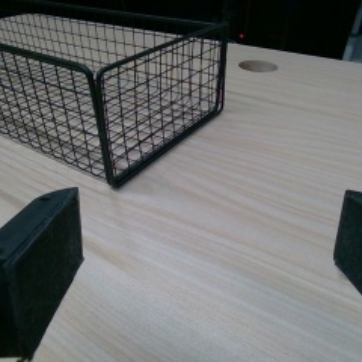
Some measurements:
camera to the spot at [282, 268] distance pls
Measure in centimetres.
16.5 centimeters

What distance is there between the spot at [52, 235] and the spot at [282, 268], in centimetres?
12.9 centimeters

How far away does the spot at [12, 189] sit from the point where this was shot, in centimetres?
21.4 centimeters

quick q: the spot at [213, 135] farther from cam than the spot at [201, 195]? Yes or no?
yes

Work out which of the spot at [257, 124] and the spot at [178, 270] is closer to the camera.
the spot at [178, 270]

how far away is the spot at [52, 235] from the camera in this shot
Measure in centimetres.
6.7 centimeters

